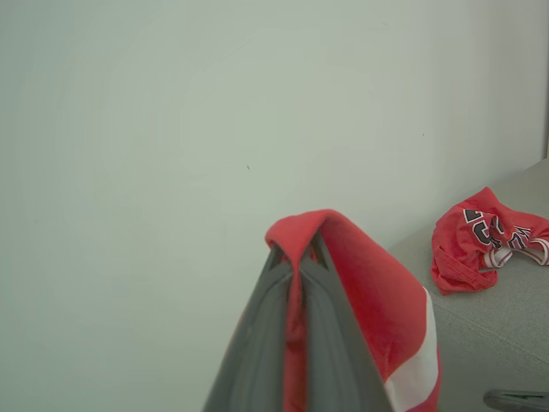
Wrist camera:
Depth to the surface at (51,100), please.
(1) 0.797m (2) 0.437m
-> (2)
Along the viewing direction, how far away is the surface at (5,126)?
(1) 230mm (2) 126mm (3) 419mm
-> (3)
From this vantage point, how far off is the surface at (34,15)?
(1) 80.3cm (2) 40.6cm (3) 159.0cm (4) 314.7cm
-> (2)
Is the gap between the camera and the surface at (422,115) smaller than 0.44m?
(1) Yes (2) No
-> (2)
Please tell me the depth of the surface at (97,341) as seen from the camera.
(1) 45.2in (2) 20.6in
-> (2)
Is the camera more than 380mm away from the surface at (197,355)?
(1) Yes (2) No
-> (1)
